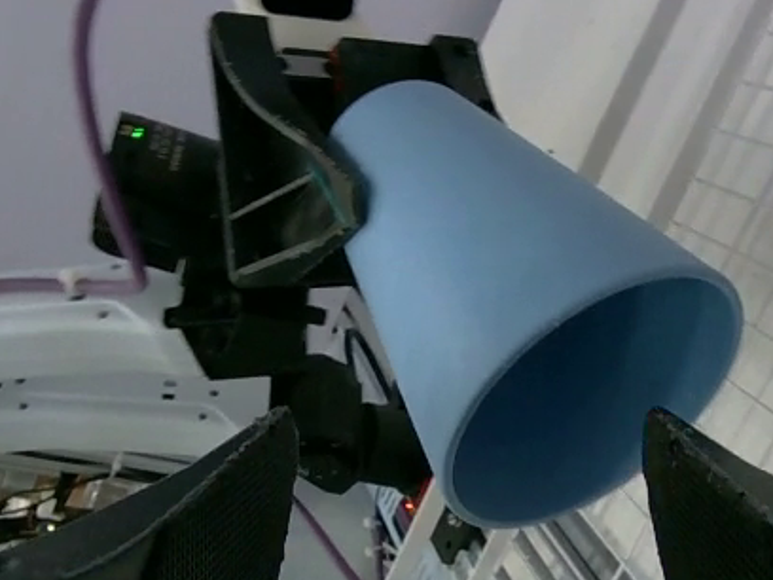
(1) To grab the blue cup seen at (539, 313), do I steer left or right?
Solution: right
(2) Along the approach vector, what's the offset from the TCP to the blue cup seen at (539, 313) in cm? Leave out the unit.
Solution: 1.6
